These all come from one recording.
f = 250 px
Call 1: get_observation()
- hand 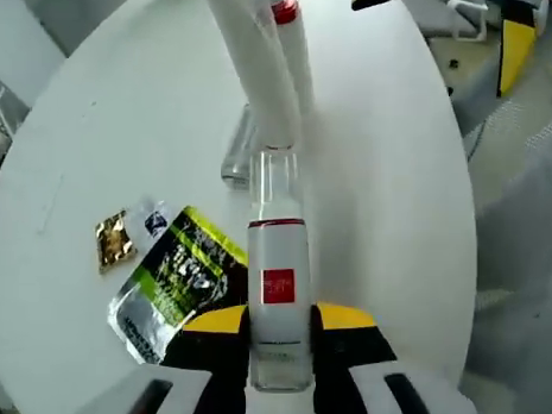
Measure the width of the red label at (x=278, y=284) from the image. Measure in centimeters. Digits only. 1.4
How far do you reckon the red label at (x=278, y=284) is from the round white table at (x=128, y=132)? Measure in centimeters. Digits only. 32.8
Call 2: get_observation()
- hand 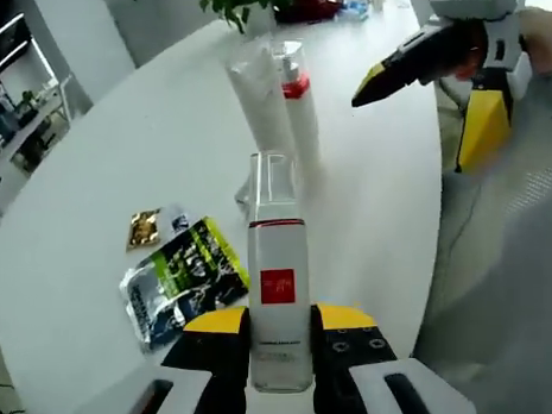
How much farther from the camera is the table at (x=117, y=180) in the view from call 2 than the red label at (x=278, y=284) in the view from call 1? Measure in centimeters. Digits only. 34.7
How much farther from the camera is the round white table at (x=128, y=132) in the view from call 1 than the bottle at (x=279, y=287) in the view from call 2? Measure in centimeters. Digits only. 22.4
